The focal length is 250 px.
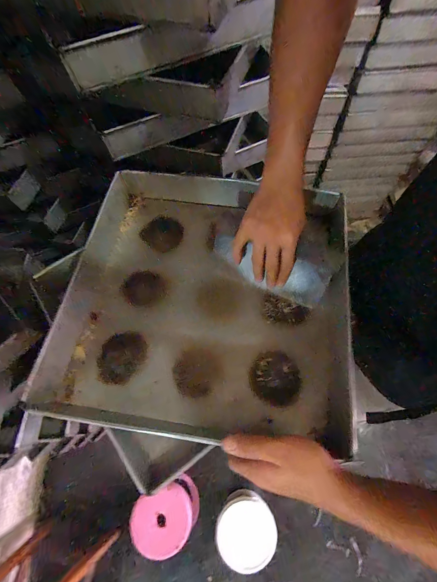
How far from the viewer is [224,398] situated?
1.188ft

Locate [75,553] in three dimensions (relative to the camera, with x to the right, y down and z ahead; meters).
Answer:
(-0.553, 1.027, 0.950)

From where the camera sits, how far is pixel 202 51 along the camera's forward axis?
442 mm

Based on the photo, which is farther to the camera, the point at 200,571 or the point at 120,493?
the point at 120,493

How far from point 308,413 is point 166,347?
0.234 m

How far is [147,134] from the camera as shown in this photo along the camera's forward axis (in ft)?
1.725

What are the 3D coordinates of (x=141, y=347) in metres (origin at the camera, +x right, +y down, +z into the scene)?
(-0.124, 0.094, 0.404)

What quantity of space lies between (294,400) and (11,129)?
0.648 meters

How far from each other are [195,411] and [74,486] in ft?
4.087

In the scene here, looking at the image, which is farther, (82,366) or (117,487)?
(117,487)

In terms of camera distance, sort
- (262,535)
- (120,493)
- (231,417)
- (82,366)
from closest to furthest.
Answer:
(231,417) → (82,366) → (262,535) → (120,493)

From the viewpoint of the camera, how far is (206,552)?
3.354 ft

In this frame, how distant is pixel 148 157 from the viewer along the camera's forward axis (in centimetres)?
56.5

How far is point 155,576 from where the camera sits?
3.341 feet

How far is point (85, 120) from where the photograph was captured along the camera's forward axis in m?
0.463

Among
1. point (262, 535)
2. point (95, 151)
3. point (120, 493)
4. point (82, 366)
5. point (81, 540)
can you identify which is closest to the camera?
point (82, 366)

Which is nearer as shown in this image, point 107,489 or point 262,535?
point 262,535

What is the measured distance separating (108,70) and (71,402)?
1.663ft

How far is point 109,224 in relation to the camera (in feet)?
1.614

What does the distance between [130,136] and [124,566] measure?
5.221ft

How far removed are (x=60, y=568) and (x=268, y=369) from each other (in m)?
1.238

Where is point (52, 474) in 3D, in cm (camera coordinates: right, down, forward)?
(-75.7, 84.7, 113.8)

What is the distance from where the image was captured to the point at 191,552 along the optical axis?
1.038m
